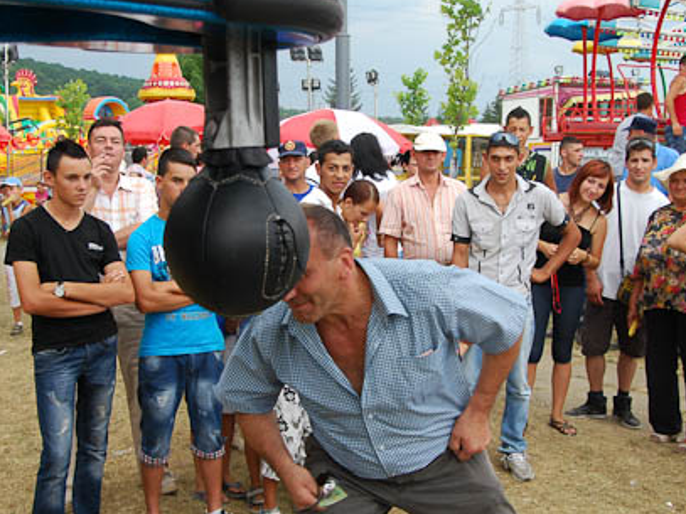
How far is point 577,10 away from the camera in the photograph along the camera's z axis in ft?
40.8

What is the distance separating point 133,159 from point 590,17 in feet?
27.1

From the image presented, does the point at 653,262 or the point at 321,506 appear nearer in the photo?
the point at 321,506

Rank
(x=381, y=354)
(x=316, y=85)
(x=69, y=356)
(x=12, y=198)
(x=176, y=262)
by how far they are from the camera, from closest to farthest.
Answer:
(x=176, y=262), (x=381, y=354), (x=69, y=356), (x=12, y=198), (x=316, y=85)

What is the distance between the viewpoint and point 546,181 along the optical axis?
7103 mm

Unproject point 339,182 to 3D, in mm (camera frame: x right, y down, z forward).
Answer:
(-26, -545, 5449)

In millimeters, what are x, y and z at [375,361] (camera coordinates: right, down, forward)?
(107, 349, 2493)

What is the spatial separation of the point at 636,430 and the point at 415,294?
417 cm

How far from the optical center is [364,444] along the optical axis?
8.53 ft

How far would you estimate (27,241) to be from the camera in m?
3.60

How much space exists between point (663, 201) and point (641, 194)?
0.18 metres

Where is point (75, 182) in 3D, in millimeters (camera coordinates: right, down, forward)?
(-1337, -370, 3675)

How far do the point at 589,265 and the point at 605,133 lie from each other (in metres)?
7.56

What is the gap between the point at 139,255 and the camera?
3.97m

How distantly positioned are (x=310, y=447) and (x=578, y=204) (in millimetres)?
3860

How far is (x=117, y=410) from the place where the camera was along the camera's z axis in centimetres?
623

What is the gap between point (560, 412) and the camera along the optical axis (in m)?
5.89

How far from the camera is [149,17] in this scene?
1107 millimetres

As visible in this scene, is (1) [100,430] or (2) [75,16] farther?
(1) [100,430]

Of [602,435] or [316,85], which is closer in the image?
[602,435]

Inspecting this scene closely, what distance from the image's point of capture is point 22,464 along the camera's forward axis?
5128 mm

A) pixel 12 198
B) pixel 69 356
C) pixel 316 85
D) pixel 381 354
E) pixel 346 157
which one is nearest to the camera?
pixel 381 354

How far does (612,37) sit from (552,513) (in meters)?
11.7
